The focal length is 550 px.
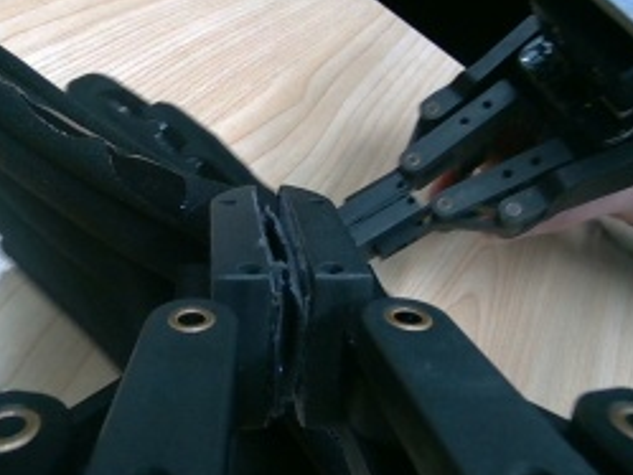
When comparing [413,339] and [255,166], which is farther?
[255,166]

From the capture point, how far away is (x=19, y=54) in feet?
0.72

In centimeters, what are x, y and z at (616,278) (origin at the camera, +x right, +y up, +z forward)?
(16.8, -2.3, 34.2)

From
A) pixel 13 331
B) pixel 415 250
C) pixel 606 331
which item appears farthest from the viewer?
pixel 606 331

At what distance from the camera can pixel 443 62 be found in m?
0.40

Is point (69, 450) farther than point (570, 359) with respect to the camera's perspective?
No

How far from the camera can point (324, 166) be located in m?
0.27

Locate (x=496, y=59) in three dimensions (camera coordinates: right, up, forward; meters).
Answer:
(0.068, 0.068, 0.224)

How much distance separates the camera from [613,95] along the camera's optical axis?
194 millimetres

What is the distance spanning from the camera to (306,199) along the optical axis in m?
0.11

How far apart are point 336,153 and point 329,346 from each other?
0.679ft

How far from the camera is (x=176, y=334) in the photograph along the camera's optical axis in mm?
71

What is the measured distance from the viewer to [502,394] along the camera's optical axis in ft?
0.21

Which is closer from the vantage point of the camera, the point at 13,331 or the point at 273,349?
the point at 273,349

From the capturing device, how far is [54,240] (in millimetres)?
132

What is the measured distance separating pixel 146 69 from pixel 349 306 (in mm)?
209

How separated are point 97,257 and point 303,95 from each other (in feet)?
0.64

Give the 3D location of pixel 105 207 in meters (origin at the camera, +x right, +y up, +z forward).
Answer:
(-0.044, 0.006, 0.110)

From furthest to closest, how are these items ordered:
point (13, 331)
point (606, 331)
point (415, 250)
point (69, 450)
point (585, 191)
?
point (606, 331), point (415, 250), point (585, 191), point (13, 331), point (69, 450)

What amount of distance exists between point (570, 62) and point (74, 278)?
181 mm

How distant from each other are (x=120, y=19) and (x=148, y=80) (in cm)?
4.3

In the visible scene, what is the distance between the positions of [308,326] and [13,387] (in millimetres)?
112

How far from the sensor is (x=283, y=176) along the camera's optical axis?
25.5 centimetres
